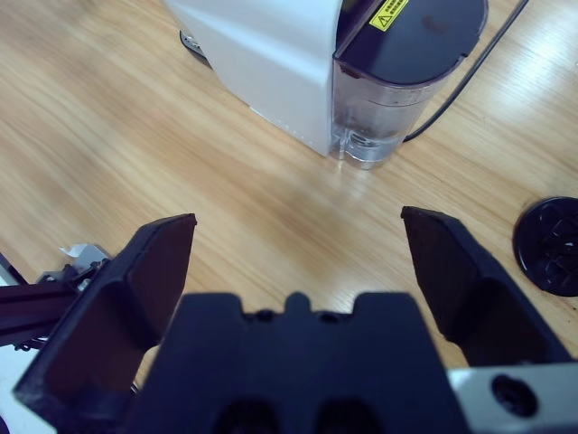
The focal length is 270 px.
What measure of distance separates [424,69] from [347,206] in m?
0.18

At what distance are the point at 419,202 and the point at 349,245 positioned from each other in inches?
3.88

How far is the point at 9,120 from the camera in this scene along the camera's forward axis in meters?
0.41

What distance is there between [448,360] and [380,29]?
323 mm

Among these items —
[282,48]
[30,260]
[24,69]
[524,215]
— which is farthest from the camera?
[24,69]

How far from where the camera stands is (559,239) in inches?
11.40

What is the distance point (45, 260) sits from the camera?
367 mm

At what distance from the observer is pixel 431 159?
0.33 metres

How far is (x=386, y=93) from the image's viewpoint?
6.96 inches

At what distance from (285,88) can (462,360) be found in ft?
1.11

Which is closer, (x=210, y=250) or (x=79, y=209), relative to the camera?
(x=210, y=250)

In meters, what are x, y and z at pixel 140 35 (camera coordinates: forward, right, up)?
(0.396, -0.234, 0.291)

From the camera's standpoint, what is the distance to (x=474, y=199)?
316 millimetres

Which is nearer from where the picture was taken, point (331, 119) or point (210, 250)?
point (331, 119)

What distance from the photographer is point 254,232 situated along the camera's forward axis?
34.0cm

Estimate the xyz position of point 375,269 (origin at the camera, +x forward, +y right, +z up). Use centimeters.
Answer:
(31.8, 9.4, -4.8)

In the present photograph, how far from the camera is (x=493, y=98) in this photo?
1.070ft

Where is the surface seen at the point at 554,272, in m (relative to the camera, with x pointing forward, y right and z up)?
(0.287, 0.283, -0.047)

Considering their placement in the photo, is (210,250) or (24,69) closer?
(210,250)

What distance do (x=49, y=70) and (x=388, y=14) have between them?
0.52m

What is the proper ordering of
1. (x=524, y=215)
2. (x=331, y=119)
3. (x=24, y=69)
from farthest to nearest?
(x=24, y=69) > (x=524, y=215) > (x=331, y=119)

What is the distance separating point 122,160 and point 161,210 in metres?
0.10

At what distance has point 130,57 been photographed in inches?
15.46
